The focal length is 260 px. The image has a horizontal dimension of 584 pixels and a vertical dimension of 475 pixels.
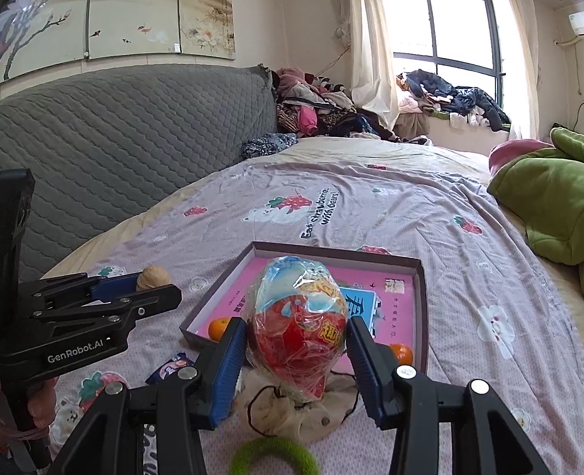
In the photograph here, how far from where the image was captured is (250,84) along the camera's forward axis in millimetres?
1477

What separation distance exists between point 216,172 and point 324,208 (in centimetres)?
71.5

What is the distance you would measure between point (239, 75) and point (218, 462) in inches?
70.44

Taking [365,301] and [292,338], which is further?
[365,301]

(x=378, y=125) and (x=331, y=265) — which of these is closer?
(x=331, y=265)

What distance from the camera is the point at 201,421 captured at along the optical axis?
2.31 inches

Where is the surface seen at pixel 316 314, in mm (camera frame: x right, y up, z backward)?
(10, -32, -104)

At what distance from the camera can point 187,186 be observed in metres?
0.952

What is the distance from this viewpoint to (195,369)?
0.247 ft

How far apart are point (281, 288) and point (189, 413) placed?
67 millimetres

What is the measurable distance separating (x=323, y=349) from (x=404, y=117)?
272.3 centimetres

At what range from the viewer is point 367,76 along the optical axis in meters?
2.049

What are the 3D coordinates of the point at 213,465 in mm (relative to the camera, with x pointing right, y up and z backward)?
(-77, -212, -162)

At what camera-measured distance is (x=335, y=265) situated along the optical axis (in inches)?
16.99

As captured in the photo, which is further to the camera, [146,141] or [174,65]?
[174,65]

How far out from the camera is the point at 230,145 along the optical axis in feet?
4.220

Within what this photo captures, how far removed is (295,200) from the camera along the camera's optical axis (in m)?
0.683
